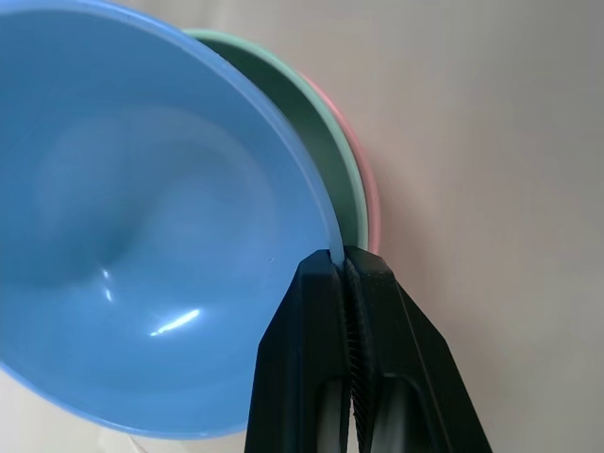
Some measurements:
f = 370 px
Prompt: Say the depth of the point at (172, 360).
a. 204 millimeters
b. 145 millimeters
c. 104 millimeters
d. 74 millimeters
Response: b.

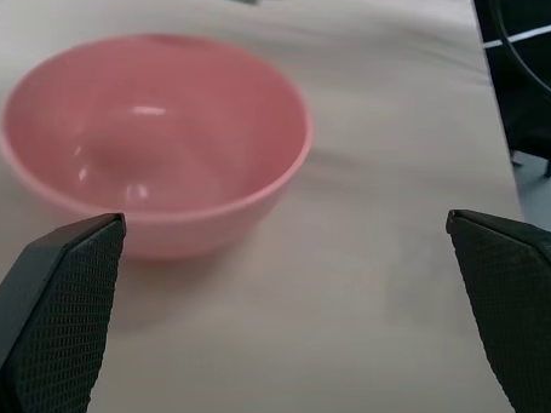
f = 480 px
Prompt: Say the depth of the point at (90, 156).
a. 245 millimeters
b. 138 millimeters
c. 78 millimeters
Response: a.

